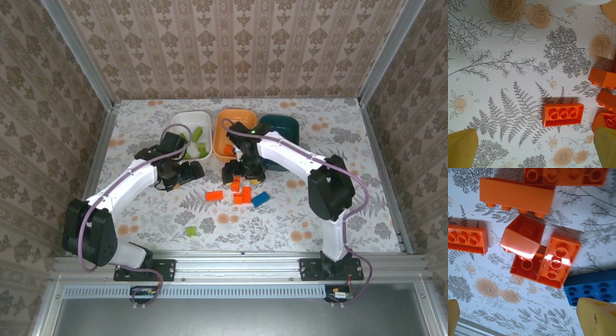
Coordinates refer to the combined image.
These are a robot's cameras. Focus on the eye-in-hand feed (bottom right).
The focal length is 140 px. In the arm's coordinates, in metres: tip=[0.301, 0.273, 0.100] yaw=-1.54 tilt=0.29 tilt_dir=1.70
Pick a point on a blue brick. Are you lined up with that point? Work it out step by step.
Blue brick: pixel (598, 286)
Going straight down, the gripper lands at: (535, 254)
Offset right in the image ≈ 0.070 m
Offset up in the image ≈ -0.026 m
Image right, in the arm's axes = (cos(yaw), sin(yaw)) = (cos(-1.54), sin(-1.54)) = (0.031, -1.000)
Image up, in the arm's axes = (-sin(yaw), cos(yaw)) = (1.000, 0.031)
Move = offset right * image right + offset up * image up = 0.070 * (0.031, -1.000) + (-0.026) * (1.000, 0.031) = (-0.024, -0.071) m
Target = tip + move = (0.301, 0.273) + (-0.024, -0.071) = (0.277, 0.202) m
Distance to move = sqrt((-0.024)^2 + (-0.071)^2) = 0.075 m
Lined up (within 0.02 m)? 0.075 >= 0.02, so no
